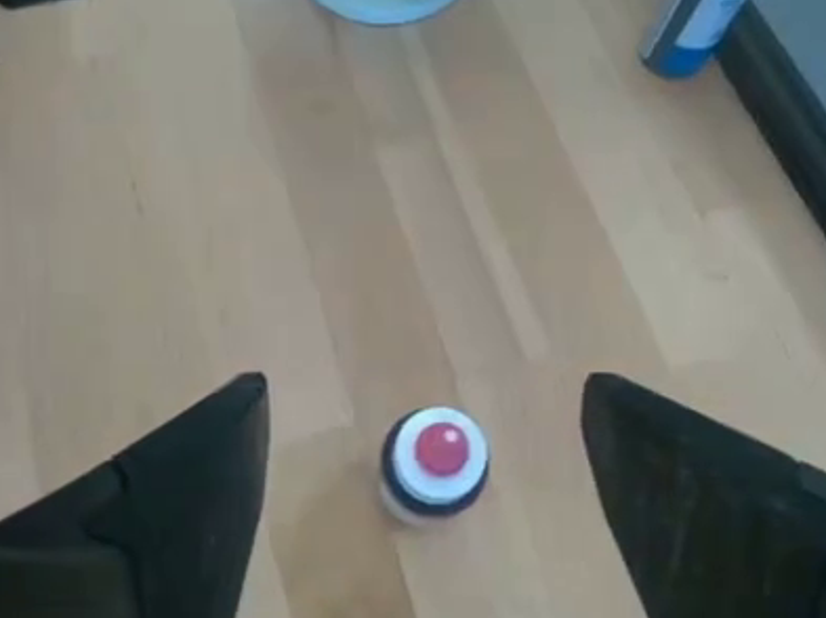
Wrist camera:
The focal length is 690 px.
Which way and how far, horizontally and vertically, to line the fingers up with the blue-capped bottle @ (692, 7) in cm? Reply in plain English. 15.2 cm to the right and 7.2 cm up, then it's aligned.
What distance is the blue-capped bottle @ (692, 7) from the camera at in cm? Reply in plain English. Around 32.3 cm.
